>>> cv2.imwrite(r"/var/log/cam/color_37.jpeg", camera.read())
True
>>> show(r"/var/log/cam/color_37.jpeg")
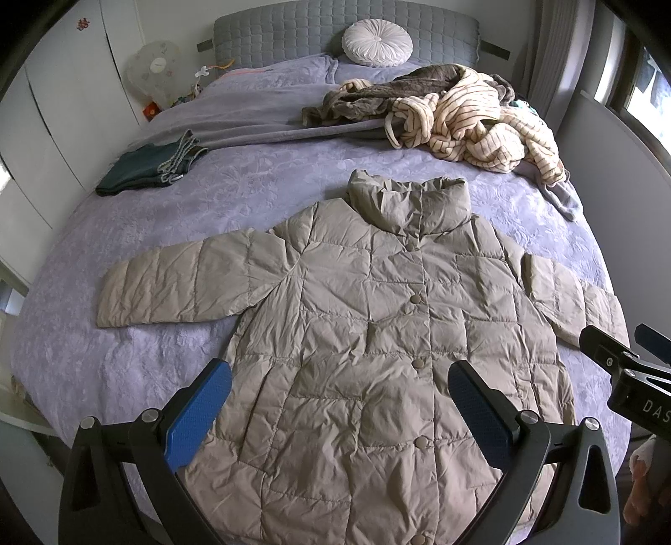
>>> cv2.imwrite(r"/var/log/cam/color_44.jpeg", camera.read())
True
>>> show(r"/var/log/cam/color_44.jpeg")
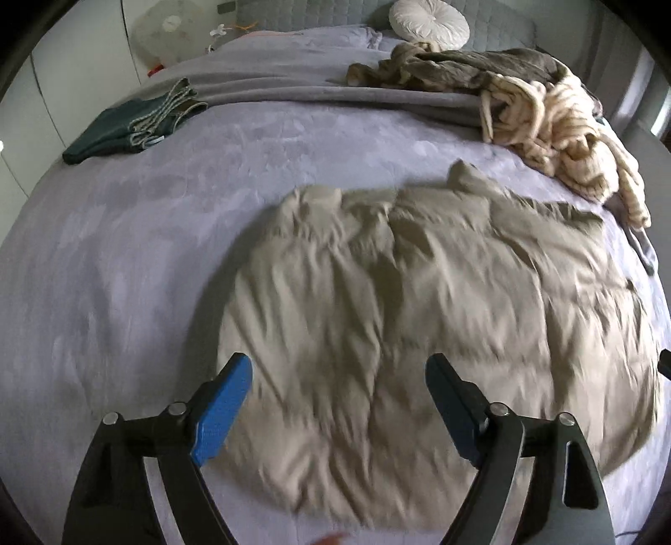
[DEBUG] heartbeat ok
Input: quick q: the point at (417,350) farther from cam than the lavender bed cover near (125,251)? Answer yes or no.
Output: no
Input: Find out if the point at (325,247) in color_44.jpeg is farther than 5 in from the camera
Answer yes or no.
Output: yes
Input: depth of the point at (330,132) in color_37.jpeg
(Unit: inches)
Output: Looking through the camera, the point at (330,132) in color_37.jpeg is about 23.5 in away.
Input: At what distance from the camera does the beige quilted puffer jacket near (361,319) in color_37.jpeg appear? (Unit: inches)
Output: The scene depth at the beige quilted puffer jacket near (361,319) in color_37.jpeg is 14.1 in.
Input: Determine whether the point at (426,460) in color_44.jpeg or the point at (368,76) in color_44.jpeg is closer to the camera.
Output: In the depth comparison of the point at (426,460) in color_44.jpeg and the point at (368,76) in color_44.jpeg, the closer one is the point at (426,460) in color_44.jpeg.
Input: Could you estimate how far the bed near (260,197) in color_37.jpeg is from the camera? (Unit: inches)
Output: The z-distance from the camera to the bed near (260,197) in color_37.jpeg is 20.2 in.
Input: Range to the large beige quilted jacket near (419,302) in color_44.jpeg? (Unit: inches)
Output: The large beige quilted jacket near (419,302) in color_44.jpeg has a depth from the camera of 6.5 in.
